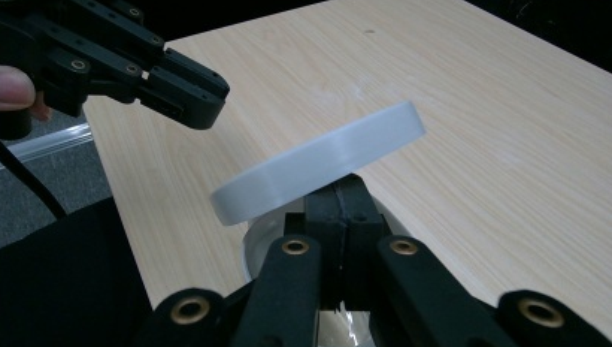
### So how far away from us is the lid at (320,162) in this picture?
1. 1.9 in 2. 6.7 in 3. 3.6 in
3. 3.6 in

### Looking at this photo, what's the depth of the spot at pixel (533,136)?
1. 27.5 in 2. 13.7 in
2. 13.7 in

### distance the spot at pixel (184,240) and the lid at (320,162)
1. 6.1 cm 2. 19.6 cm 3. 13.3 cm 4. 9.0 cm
2. 19.6 cm

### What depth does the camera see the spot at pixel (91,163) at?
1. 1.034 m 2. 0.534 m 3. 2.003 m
1. 1.034 m

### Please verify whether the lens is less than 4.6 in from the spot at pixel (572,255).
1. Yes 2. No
2. No

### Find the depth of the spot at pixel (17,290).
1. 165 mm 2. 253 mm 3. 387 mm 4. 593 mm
2. 253 mm

